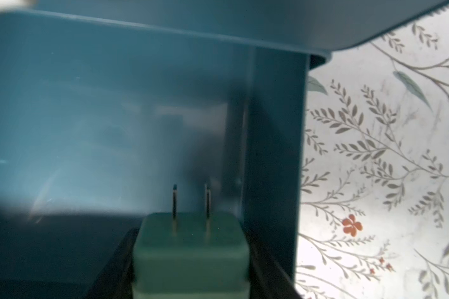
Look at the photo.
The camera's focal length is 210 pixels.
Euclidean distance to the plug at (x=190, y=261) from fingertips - 3.1 centimeters
